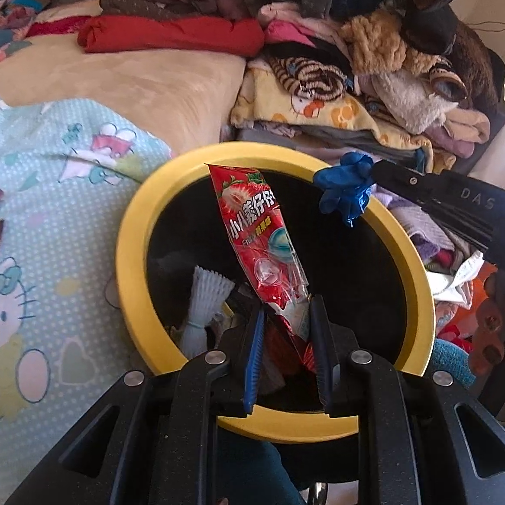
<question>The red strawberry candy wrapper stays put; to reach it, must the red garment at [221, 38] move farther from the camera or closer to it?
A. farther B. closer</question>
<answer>B</answer>
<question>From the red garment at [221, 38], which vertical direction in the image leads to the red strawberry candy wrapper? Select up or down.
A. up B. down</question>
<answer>B</answer>
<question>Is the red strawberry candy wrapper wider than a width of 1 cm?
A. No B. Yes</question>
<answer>B</answer>
